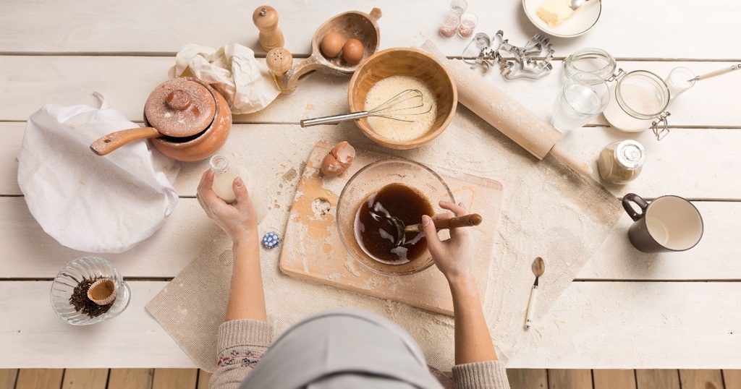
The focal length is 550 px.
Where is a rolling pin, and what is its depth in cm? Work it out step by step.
Pixel: (506, 113)
Endpoints: (422, 47), (587, 176)
Size in pixels = sqrt((587 - 422)^2 + (176 - 47)^2) = 209 px
Actual size ≈ 40.2 cm
Depth = focal length * actual size / size in pixels = 550 * 40.2 / 209 = 105.8 cm
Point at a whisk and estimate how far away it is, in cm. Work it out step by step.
Pixel: (384, 110)
Endpoints: (302, 124), (430, 105)
Size in pixels = sqrt((430 - 302)^2 + (124 - 105)^2) = 129 px
Actual size ≈ 24.8 cm
Depth = focal length * actual size / size in pixels = 550 * 24.8 / 129 = 105.7 cm
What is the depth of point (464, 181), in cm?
104.6
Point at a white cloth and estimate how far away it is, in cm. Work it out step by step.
Pixel: (93, 179)
Endpoints: (25, 130), (158, 227)
Size in pixels = sqrt((158 - 25)^2 + (227 - 130)^2) = 165 px
Actual size ≈ 29.1 cm
Depth = focal length * actual size / size in pixels = 550 * 29.1 / 165 = 97.0 cm
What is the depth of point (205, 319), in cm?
98.3
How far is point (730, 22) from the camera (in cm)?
115.4
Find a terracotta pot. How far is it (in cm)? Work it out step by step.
Pixel: (178, 121)
Endpoints: (90, 145), (229, 110)
Size in pixels = sqrt((229 - 90)^2 + (145 - 110)^2) = 143 px
Actual size ≈ 24.9 cm
Depth = focal length * actual size / size in pixels = 550 * 24.9 / 143 = 95.8 cm
